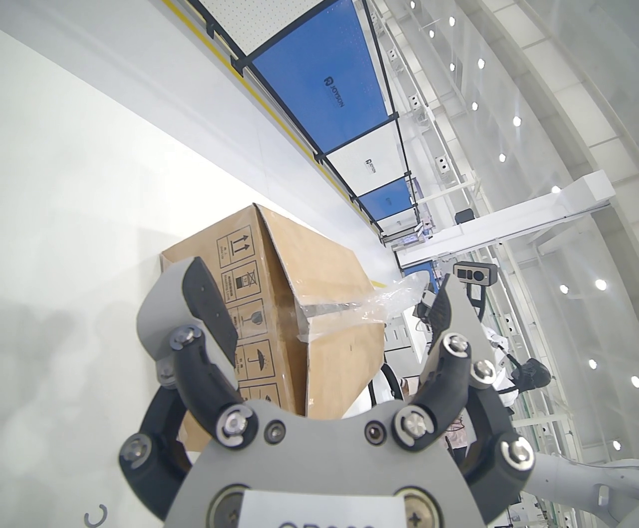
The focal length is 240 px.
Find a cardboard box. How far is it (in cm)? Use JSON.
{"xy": [269, 264], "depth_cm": 23.4}
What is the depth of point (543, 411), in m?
4.959
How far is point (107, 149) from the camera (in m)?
0.277
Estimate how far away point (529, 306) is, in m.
5.302
